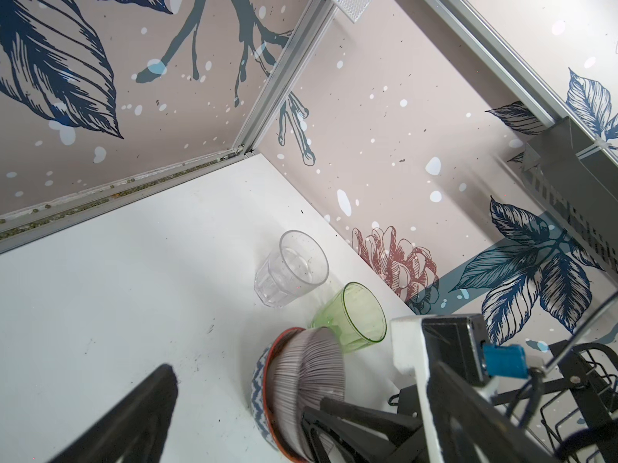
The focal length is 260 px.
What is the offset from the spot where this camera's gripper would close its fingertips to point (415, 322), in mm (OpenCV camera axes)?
(65, 0, 58)

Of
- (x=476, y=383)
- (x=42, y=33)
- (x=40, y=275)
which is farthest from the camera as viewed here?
(x=40, y=275)

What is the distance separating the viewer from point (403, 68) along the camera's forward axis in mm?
490

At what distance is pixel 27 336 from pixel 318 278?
0.301 meters

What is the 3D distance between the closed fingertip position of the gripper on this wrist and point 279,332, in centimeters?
29.3

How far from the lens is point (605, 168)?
40.5cm

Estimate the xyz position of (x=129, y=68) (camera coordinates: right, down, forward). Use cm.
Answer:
(-20.5, -17.4, 28.7)

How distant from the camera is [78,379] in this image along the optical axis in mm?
221

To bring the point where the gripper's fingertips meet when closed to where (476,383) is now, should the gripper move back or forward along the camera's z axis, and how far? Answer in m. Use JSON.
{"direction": "forward", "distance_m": 0.055}

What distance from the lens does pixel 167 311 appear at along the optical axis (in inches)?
11.65

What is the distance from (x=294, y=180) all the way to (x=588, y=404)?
56.9 cm

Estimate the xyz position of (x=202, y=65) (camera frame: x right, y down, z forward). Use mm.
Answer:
(-157, -227, 372)

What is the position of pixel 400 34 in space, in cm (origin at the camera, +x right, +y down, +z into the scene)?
(16.5, -33.4, 47.1)

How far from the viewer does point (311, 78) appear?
1.802ft

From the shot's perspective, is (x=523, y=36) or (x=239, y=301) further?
(x=523, y=36)

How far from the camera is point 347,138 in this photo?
1.890ft

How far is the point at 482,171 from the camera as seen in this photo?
20.40 inches

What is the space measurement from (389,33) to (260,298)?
0.493 meters

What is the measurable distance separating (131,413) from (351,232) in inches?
23.99

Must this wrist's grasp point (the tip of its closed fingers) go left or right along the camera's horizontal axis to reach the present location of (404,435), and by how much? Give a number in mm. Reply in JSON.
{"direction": "right", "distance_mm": 67}

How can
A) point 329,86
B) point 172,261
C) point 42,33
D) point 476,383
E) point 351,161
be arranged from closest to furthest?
point 476,383 → point 42,33 → point 172,261 → point 329,86 → point 351,161

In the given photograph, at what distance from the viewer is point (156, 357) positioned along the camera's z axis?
26.5cm

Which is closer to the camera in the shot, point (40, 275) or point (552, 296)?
point (40, 275)

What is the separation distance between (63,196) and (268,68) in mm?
399

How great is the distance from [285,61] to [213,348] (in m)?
0.502

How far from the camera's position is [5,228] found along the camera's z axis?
0.282 meters
